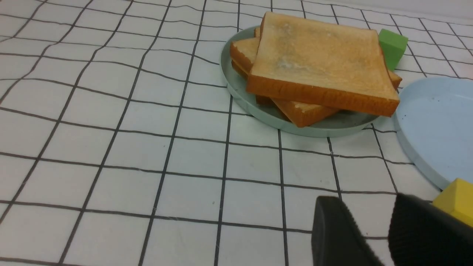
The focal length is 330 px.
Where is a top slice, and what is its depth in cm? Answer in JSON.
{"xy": [319, 67], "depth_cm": 28.6}
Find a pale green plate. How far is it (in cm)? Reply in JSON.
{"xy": [347, 122], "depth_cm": 32.8}
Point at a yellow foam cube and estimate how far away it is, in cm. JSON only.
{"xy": [453, 200], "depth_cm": 24.3}
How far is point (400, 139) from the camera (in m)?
0.323
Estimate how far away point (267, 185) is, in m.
0.269
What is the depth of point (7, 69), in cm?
31.2
